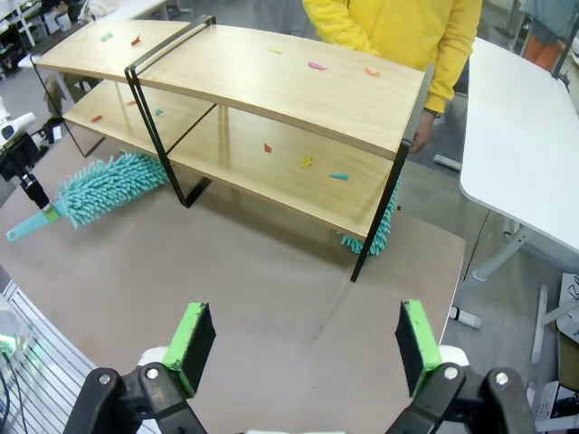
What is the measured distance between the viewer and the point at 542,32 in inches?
52.28

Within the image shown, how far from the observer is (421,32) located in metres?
0.586

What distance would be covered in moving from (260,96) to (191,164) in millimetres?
242

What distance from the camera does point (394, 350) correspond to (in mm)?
537

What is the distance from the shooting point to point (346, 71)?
17.35 inches

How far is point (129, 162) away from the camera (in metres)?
0.646

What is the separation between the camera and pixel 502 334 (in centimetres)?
119.0

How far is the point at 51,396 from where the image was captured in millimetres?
479

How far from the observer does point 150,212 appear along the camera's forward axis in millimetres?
713

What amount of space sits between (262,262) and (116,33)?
0.628m

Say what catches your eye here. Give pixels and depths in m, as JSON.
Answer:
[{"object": "shelves", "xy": [271, 81], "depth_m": 0.421}, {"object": "white table", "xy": [525, 136], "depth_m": 0.793}, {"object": "fluffy teal duster", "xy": [109, 185], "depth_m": 0.606}]

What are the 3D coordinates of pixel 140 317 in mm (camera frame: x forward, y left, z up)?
(567, 294, -181)

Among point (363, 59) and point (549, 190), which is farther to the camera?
point (549, 190)

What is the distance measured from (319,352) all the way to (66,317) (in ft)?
1.718

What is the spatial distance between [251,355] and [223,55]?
502mm

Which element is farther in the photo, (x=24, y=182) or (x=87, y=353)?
(x=87, y=353)

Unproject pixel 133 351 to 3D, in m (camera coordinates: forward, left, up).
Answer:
(0.527, 0.297, -0.236)
